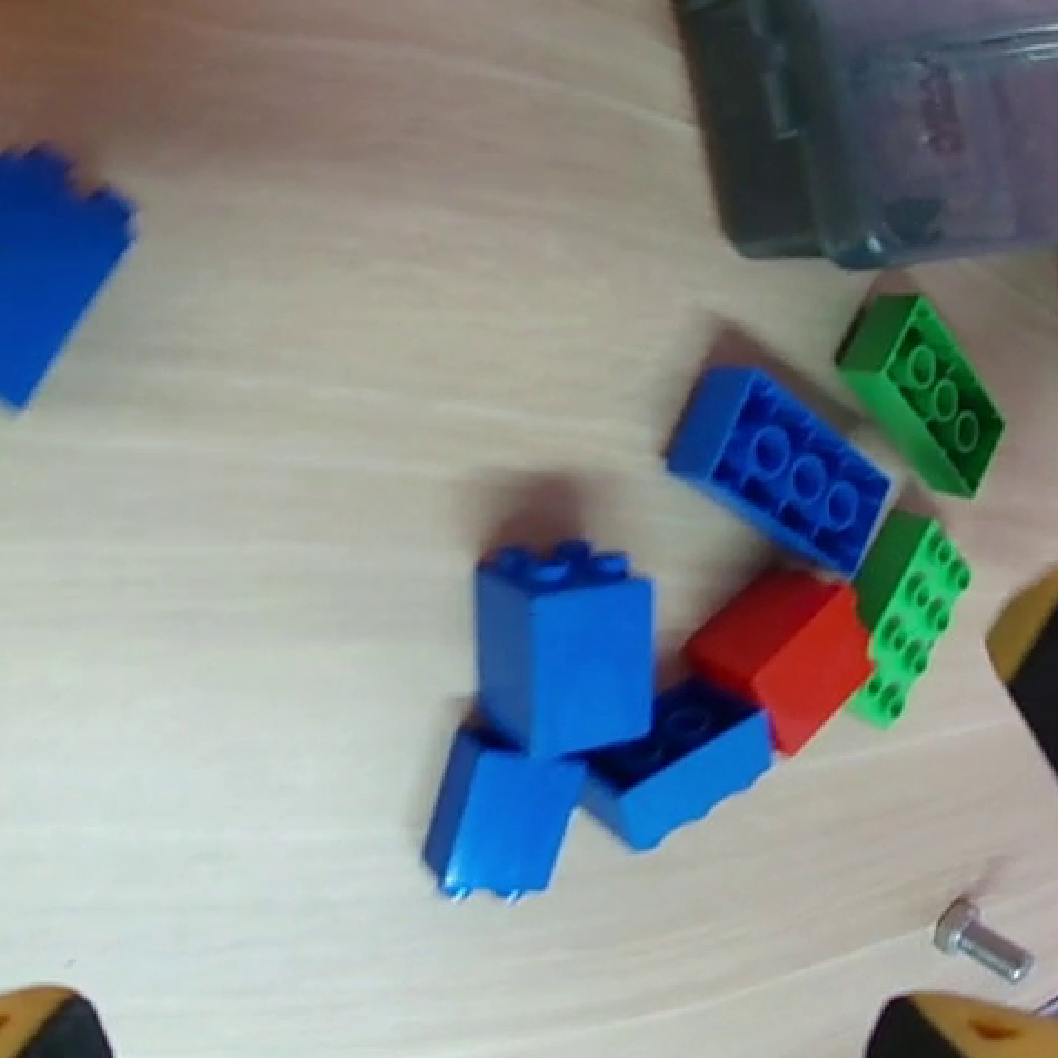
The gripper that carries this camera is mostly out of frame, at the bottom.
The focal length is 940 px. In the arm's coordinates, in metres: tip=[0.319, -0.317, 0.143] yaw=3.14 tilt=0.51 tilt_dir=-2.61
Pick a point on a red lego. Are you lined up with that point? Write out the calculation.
Red lego: at (785, 645)
Going straight down, the gripper lands at: (232, 688)
Offset right in the image ~ 0.135 m
Offset up in the image ~ 0.003 m
Image right, in the arm's axes = (cos(yaw), sin(yaw)) = (cos(3.14), sin(3.14)) = (-1.000, 0.002)
Image up, in the arm's axes = (-sin(yaw), cos(yaw)) = (-0.002, -1.000)
Move = offset right * image right + offset up * image up = 0.135 * (-1.000, 0.002) + 0.003 * (-0.002, -1.000) = (-0.135, -0.003) m
New position = tip + move = (0.319, -0.317) + (-0.135, -0.003) = (0.184, -0.320) m
Length of the move = sqrt((-0.135)**2 + (-0.003)**2) = 0.135 m
Lined up (within 0.02 m)? 0.135 >= 0.02, so no
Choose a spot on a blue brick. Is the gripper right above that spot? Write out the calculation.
Blue brick: at (754, 447)
Going straight down, the gripper lands at: (232, 688)
Offset right in the image ~ 0.127 m
Offset up in the image ~ 0.053 m
Image right, in the arm's axes = (cos(yaw), sin(yaw)) = (cos(3.14), sin(3.14)) = (-1.000, 0.002)
Image up, in the arm's axes = (-sin(yaw), cos(yaw)) = (-0.002, -1.000)
Move = offset right * image right + offset up * image up = 0.127 * (-1.000, 0.002) + 0.053 * (-0.002, -1.000) = (-0.127, -0.053) m
New position = tip + move = (0.319, -0.317) + (-0.127, -0.053) = (0.192, -0.370) m
Length of the move = sqrt((-0.127)**2 + (-0.053)**2) = 0.138 m
Lined up (within 0.02 m)? 0.138 >= 0.02, so no
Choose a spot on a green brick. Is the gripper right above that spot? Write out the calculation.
Green brick: at (903, 363)
Going straight down, the gripper lands at: (232, 688)
Offset right in the image ~ 0.188 m
Offset up in the image ~ 0.079 m
Image right, in the arm's axes = (cos(yaw), sin(yaw)) = (cos(3.14), sin(3.14)) = (-1.000, 0.002)
Image up, in the arm's axes = (-sin(yaw), cos(yaw)) = (-0.002, -1.000)
Move = offset right * image right + offset up * image up = 0.188 * (-1.000, 0.002) + 0.079 * (-0.002, -1.000) = (-0.188, -0.079) m
New position = tip + move = (0.319, -0.317) + (-0.188, -0.079) = (0.131, -0.396) m
Length of the move = sqrt((-0.188)**2 + (-0.079)**2) = 0.204 m
Lined up (within 0.02 m)? 0.204 >= 0.02, so no
